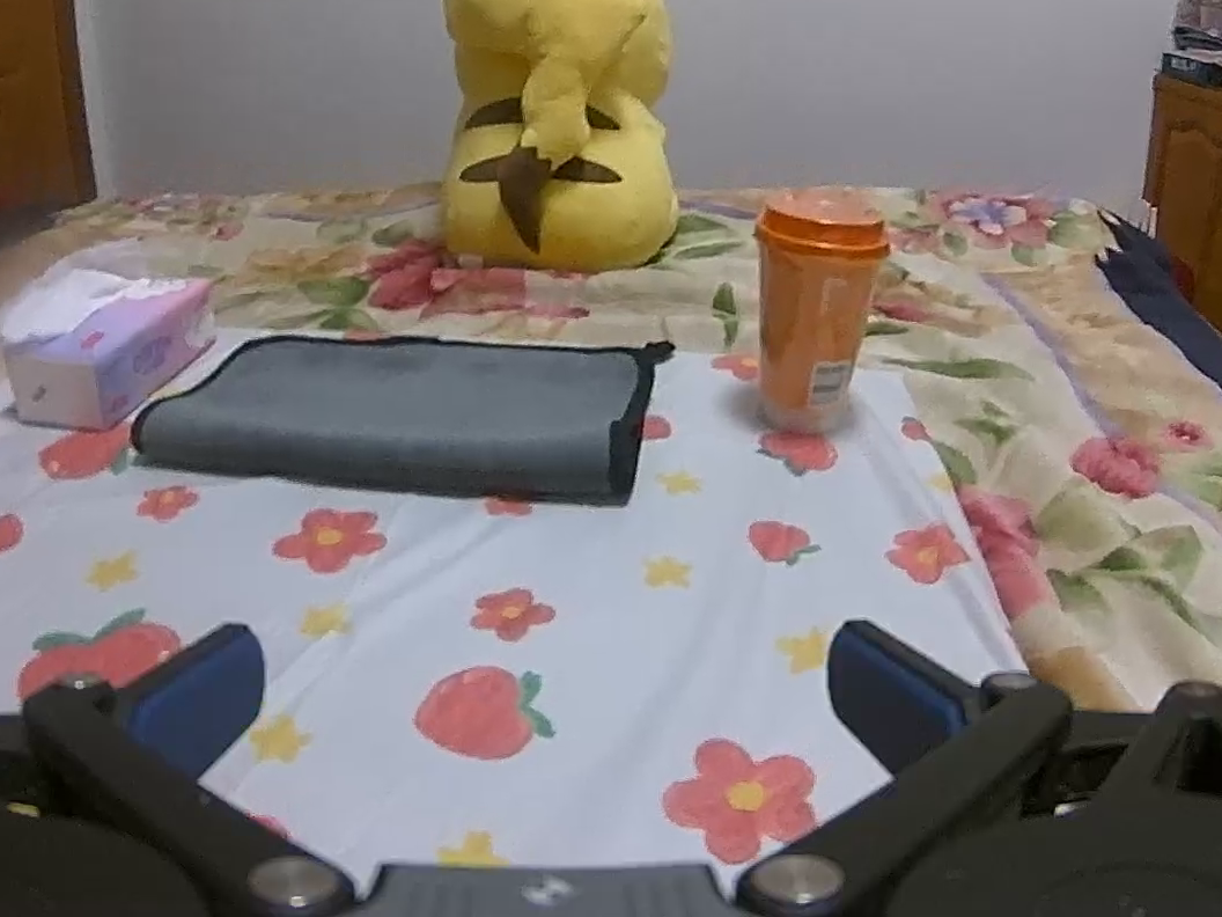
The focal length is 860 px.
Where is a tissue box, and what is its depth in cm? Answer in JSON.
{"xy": [86, 376], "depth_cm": 50.4}
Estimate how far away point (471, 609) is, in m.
0.37
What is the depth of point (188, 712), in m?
0.10
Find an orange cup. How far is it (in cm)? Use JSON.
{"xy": [825, 235], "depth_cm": 46.0}
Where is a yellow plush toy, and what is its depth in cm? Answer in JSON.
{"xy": [556, 16], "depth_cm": 71.3}
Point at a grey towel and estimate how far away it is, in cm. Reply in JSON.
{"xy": [395, 413], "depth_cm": 50.7}
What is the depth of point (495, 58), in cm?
78.1
